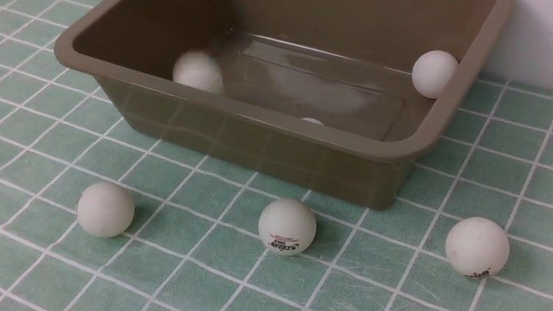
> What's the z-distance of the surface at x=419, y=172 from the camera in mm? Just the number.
515
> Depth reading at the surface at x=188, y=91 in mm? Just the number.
467
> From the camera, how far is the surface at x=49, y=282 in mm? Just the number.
466
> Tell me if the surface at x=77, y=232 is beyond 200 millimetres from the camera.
yes
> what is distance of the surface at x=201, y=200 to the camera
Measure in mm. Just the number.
513
